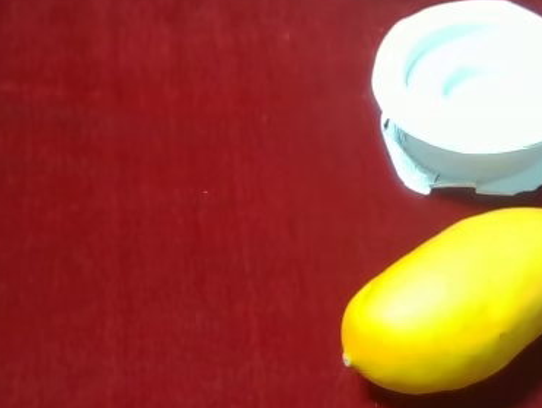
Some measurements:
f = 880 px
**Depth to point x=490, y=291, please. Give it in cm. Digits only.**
34.0

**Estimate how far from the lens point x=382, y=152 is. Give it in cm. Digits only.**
44.9

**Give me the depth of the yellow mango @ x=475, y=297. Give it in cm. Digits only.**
33.8

